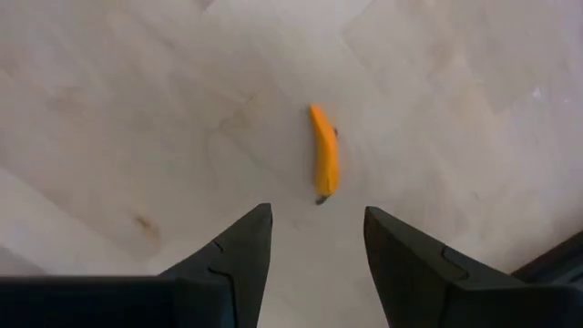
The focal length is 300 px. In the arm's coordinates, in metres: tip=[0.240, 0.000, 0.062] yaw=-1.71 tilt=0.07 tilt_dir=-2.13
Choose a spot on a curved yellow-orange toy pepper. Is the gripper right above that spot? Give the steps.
Curved yellow-orange toy pepper: at (324, 131)
Spot straight below the gripper: (303, 151)
Gap right in the picture ≈ 0.010 m
Gap up in the picture ≈ 0.014 m
Picture right, in the arm's axes = (cos(yaw), sin(yaw)) = (cos(-1.71), sin(-1.71)) = (-0.139, -0.990)
Picture up, in the arm's axes = (-sin(yaw), cos(yaw)) = (0.990, -0.139)
Move = gap right · picture right + gap up · picture up = 0.010 · (-0.139, -0.990) + 0.014 · (0.990, -0.139) = (0.012, -0.012) m
New position = tip + move = (0.240, 0.000) + (0.012, -0.012) = (0.252, -0.012) m
Distance to move = √(0.012² + (-0.012)²) = 0.017 m
Lined up (within 0.02 m)? 0.017 < 0.02, so yes
